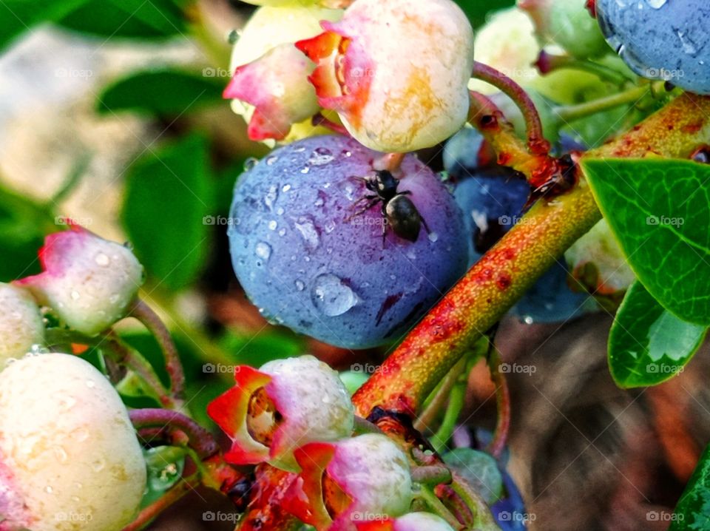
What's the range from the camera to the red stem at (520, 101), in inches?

3.4 in or so.

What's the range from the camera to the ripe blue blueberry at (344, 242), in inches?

3.4 in or so.

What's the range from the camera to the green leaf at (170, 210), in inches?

4.6 in or so.

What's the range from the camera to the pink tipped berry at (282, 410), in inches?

2.8 in or so.

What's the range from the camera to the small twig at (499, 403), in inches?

3.9 in or so.

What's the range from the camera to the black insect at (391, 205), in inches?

3.4 in or so.

